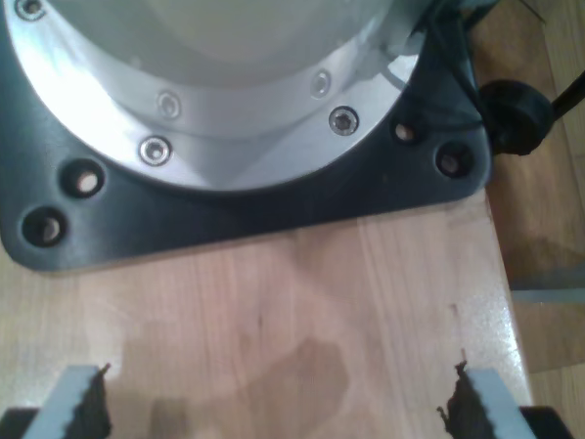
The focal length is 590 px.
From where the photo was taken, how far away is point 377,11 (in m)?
0.091

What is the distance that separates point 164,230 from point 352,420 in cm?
7.9

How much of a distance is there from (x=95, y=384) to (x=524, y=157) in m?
0.986

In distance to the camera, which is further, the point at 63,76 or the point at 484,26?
the point at 484,26

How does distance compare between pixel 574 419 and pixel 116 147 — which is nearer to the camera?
pixel 116 147

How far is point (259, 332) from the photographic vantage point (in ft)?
0.584

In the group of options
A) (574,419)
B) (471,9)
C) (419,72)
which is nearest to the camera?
(471,9)

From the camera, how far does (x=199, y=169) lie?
0.159 m

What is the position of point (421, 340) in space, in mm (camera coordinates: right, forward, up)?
(39, 182, -37)

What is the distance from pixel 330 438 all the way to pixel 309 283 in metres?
0.046

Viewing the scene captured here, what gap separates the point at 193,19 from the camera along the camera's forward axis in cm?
7.7

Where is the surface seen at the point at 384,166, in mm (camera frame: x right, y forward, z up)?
(28, 182, 16)

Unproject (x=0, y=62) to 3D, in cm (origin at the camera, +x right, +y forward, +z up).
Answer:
(-8.4, 17.3, 4.5)

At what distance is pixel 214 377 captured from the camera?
0.575 feet

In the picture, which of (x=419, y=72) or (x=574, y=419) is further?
(x=574, y=419)

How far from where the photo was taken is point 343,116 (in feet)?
0.474

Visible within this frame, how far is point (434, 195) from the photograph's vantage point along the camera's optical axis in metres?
0.183

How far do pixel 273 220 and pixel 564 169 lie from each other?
3.149 ft

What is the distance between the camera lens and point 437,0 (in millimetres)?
136

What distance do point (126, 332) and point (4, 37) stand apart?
0.092m

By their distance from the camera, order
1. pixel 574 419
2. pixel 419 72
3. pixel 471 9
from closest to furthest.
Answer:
pixel 471 9, pixel 419 72, pixel 574 419

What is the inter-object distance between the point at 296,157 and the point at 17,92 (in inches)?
3.22

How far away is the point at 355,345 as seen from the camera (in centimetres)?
18.0
